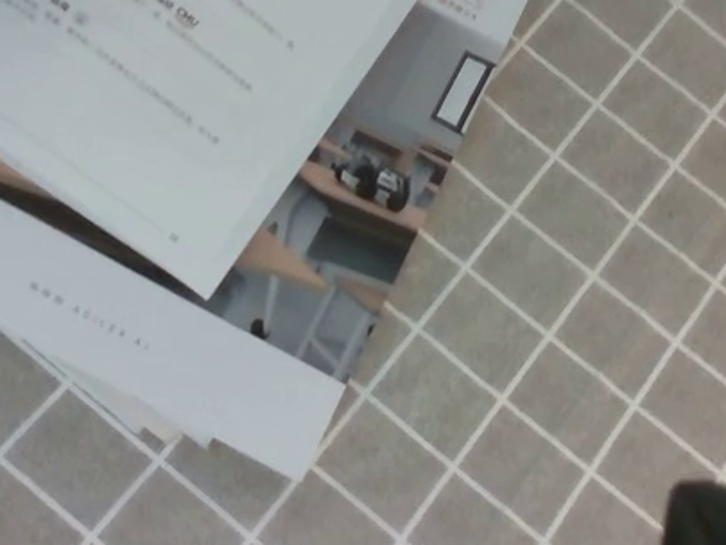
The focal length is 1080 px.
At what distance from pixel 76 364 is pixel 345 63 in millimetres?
184

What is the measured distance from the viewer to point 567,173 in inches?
20.98

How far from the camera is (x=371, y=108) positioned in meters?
0.504

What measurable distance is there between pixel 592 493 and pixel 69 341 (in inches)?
9.18

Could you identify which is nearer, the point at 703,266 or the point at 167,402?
the point at 167,402

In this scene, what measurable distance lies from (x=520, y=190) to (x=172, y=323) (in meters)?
0.183

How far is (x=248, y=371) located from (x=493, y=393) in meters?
0.112

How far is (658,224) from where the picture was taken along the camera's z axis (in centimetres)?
53.7

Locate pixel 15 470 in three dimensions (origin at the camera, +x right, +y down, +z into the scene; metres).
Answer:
(-0.136, 0.077, 0.420)

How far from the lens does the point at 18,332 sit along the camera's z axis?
0.425 metres

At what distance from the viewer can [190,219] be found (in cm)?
45.4

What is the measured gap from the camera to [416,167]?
50.1 cm

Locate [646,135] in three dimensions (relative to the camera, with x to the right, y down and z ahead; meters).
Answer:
(0.141, -0.069, 0.552)

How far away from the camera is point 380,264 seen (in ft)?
1.577

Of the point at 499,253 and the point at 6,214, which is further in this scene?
the point at 499,253

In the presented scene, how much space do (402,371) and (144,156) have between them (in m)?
0.145

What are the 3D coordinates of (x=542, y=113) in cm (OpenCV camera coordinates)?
(8.8, -7.8, 54.1)

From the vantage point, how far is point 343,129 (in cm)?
49.6

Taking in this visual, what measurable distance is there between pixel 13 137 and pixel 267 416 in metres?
0.153

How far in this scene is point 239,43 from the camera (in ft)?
1.572

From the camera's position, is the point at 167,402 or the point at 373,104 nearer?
the point at 167,402
